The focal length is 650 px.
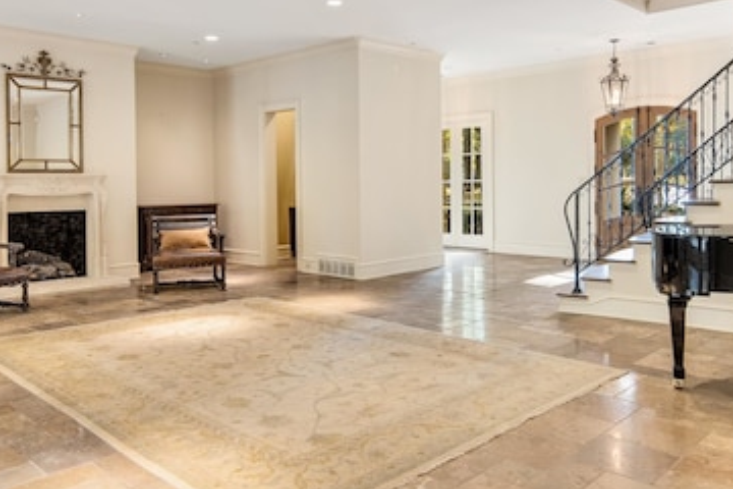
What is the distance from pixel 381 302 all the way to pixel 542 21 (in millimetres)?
3670

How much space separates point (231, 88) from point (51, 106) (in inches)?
114

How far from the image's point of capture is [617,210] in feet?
30.7

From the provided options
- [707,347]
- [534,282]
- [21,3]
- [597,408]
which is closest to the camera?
[597,408]

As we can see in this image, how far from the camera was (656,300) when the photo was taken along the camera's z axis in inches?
214

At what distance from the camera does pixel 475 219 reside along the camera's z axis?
11149 mm

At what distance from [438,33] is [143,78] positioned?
4.61 meters

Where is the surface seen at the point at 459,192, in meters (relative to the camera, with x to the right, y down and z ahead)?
(1.64, -0.94, 11.36)

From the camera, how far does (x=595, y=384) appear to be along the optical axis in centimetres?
387

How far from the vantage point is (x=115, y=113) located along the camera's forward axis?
8220 mm

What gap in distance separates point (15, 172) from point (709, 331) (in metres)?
7.30

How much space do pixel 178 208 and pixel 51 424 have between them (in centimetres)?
626

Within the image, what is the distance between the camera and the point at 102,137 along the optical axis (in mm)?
8134

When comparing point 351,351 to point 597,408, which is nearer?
point 597,408

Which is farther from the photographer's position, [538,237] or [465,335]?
[538,237]

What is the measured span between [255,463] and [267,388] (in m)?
1.02

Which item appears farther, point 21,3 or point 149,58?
point 149,58

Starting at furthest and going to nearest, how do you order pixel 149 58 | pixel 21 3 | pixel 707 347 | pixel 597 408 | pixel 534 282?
pixel 149 58 → pixel 534 282 → pixel 21 3 → pixel 707 347 → pixel 597 408

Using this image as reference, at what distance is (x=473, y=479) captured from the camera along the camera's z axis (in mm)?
2726

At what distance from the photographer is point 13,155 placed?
7.49 m

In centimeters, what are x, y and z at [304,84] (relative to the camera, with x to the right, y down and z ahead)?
(-85, -220, 869)

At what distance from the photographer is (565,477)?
2723 mm

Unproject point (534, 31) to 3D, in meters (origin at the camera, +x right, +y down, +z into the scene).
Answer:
(2.05, -2.59, 7.63)
